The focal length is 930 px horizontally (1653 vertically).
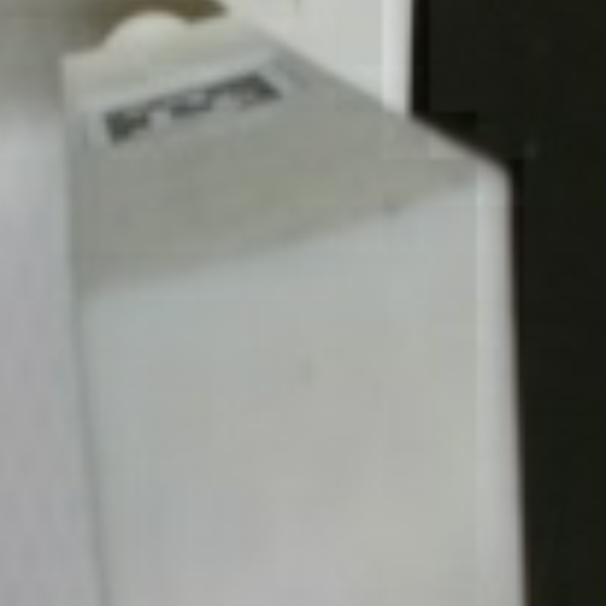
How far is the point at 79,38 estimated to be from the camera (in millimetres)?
182

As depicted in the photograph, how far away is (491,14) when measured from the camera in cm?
20.0

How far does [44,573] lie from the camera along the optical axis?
19.4 cm

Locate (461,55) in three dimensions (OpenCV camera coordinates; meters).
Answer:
(0.034, -0.030, 0.200)

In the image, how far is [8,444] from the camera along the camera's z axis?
189 millimetres

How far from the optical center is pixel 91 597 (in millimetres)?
196

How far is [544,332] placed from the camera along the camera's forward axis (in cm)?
21.0

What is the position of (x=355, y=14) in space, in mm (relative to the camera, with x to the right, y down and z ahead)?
(9, -29, 167)

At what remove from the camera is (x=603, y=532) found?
0.715ft

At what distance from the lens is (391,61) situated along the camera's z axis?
168 millimetres

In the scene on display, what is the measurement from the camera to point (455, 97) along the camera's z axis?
7.90 inches

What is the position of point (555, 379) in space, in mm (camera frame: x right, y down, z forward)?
(56, 10, 212)
